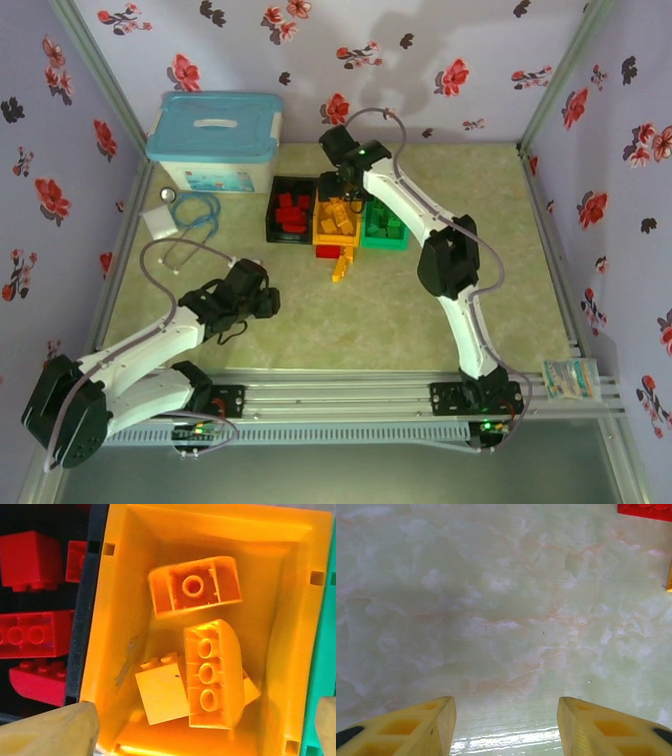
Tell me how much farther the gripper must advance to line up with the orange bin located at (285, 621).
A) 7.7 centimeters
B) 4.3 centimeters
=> A)
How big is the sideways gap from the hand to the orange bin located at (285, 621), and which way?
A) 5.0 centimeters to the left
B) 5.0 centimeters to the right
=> B)
